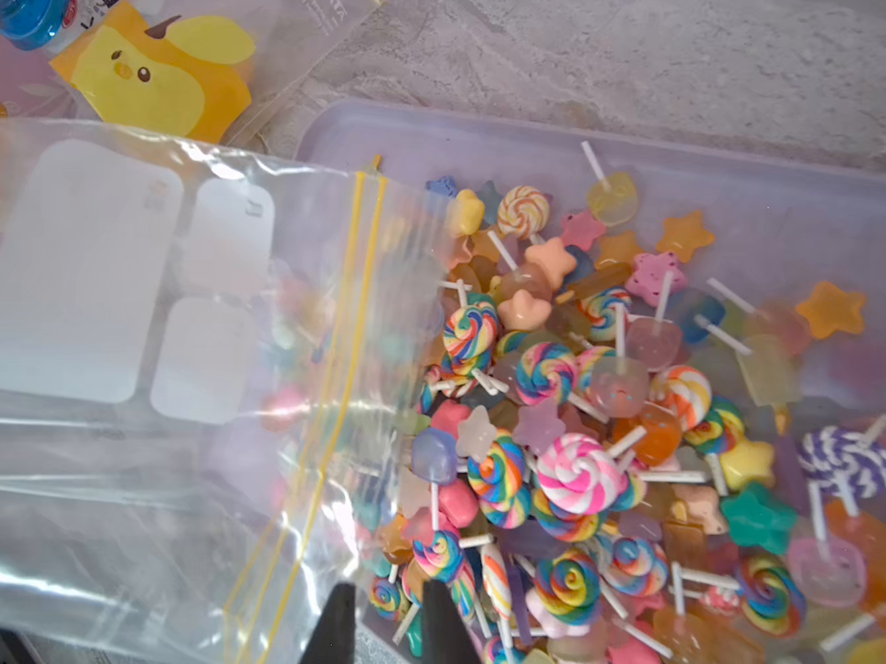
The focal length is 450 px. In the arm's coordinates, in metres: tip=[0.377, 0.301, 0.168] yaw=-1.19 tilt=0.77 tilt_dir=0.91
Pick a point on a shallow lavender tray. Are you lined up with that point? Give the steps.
Shallow lavender tray: pixel (881, 191)
Spot straight below the gripper: (384, 608)
Gap right in the picture: about 0.146 m
Gap up in the picture: about 0.123 m
Picture right, in the arm's axes = (cos(yaw), sin(yaw)) = (cos(-1.19), sin(-1.19)) = (0.372, -0.928)
Picture up, in the arm's axes = (-sin(yaw), cos(yaw)) = (0.928, 0.372)
Move = gap right * picture right + gap up * picture up = 0.146 * (0.372, -0.928) + 0.123 * (0.928, 0.372) = (0.168, -0.090) m
New position = tip + move = (0.377, 0.301) + (0.168, -0.090) = (0.545, 0.211) m
Length of the move = sqrt(0.168^2 + (-0.090)^2) = 0.191 m
Lined up (within 0.02 m)? 0.191 >= 0.02, so no
